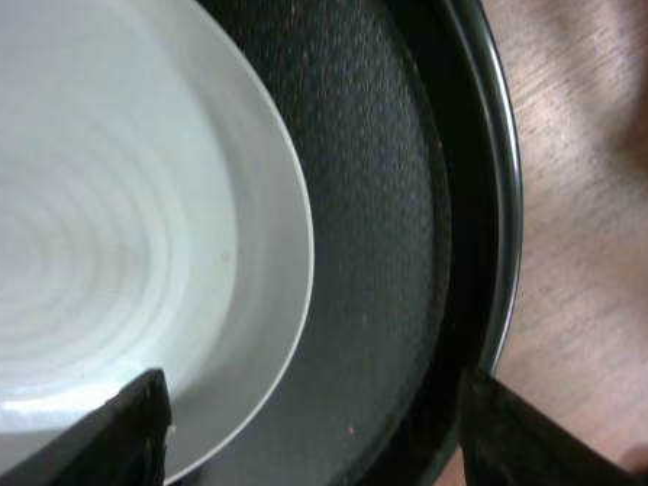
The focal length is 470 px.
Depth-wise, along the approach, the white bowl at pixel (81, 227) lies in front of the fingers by 57 millimeters.
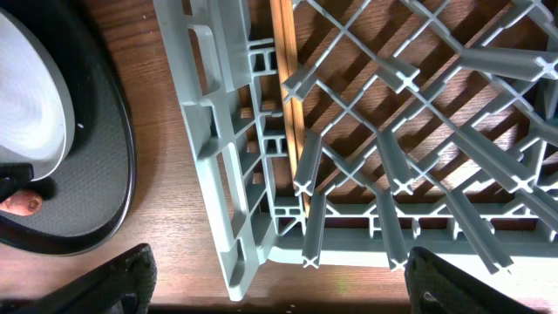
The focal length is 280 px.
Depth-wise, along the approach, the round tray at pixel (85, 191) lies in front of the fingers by 206 millimeters.
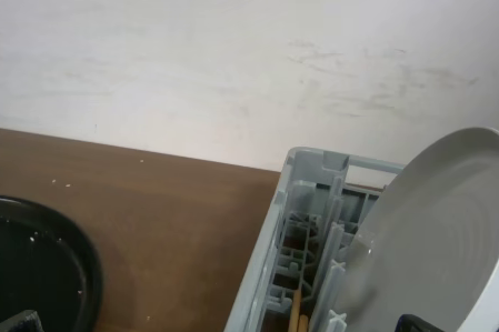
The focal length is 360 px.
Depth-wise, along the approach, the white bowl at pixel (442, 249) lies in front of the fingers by 125 millimeters.
